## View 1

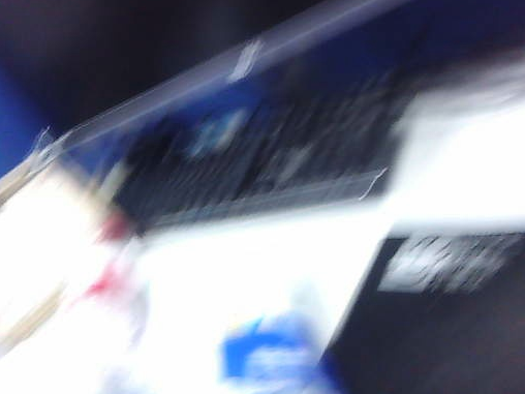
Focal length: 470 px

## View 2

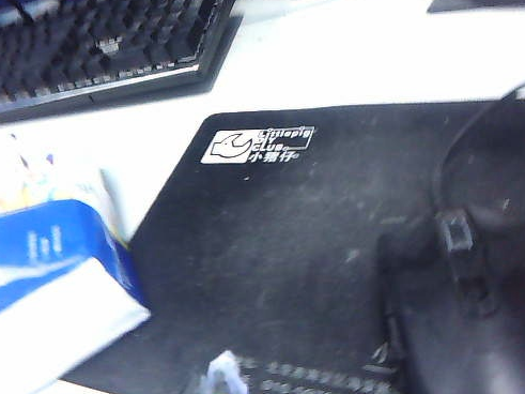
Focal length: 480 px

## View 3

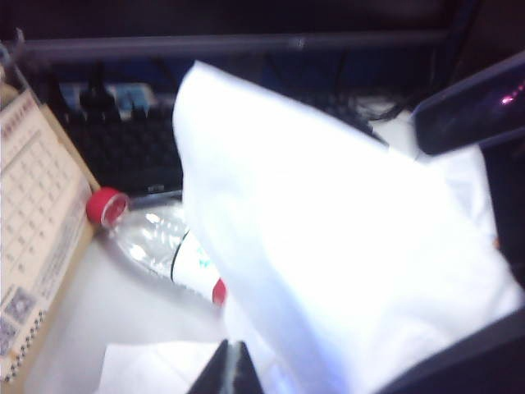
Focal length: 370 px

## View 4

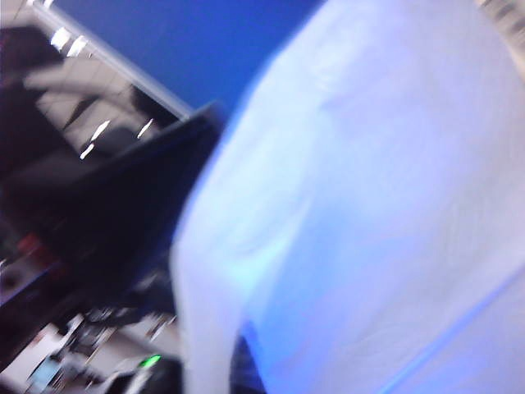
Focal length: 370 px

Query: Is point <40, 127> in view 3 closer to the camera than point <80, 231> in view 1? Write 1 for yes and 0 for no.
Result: 1
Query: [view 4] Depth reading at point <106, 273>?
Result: 146 mm.
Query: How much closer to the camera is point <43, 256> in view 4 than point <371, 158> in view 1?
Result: 265 mm.
